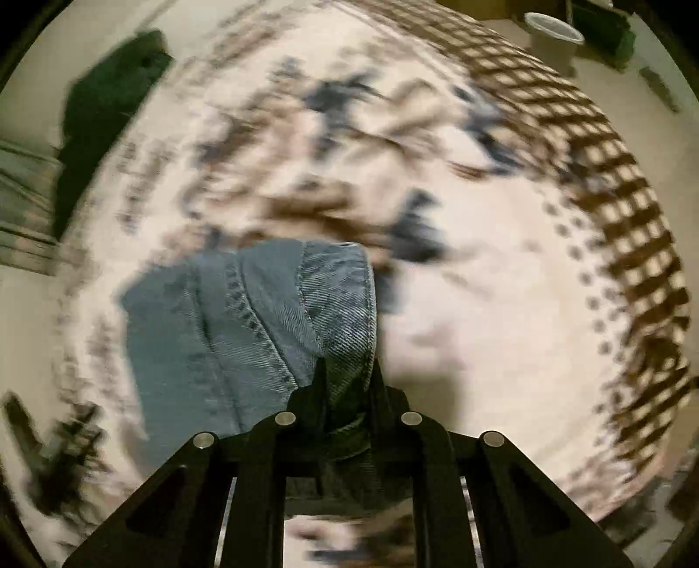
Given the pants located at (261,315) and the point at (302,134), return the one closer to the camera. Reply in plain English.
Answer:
The pants located at (261,315) is nearer the lens.
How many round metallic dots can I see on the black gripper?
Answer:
There are four round metallic dots on it.
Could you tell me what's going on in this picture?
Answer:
A black gripper is holding folded blue denim over a cream cloth with a floral pattern and a brown checked border.
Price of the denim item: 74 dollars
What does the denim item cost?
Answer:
74 dollars
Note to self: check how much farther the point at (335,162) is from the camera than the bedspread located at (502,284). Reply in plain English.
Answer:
About 5.6 cm further away.
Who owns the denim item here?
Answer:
Can't tell from the photo.
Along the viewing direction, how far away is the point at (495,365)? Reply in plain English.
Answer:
I'd say 16.1 cm.
